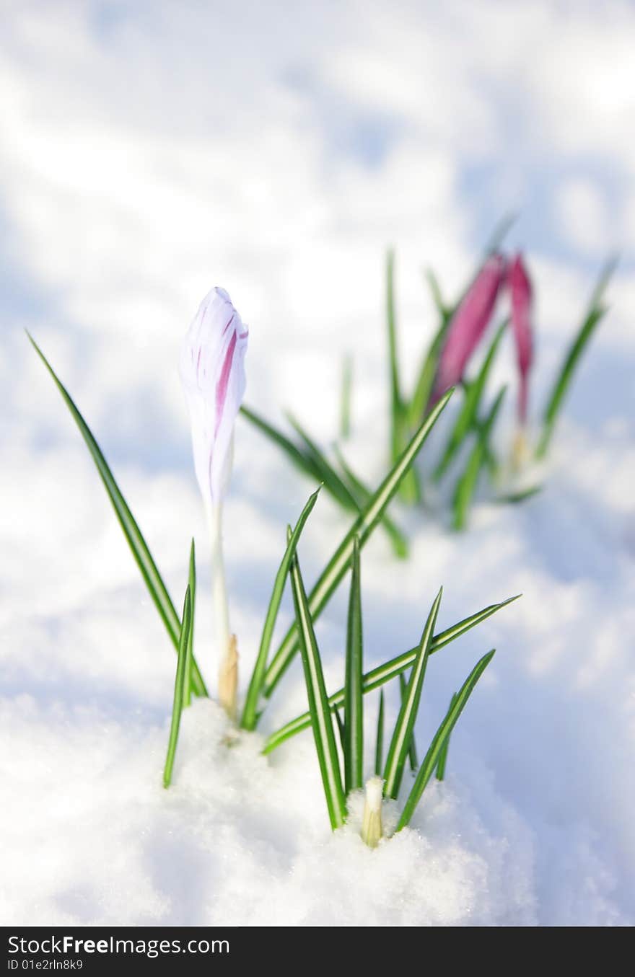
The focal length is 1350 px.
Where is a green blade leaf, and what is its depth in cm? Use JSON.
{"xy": [126, 525], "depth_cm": 32.6}
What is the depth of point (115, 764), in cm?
32.9
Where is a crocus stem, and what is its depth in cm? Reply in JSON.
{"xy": [221, 616], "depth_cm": 32.4}
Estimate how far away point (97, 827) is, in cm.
31.4
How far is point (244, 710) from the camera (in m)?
0.338
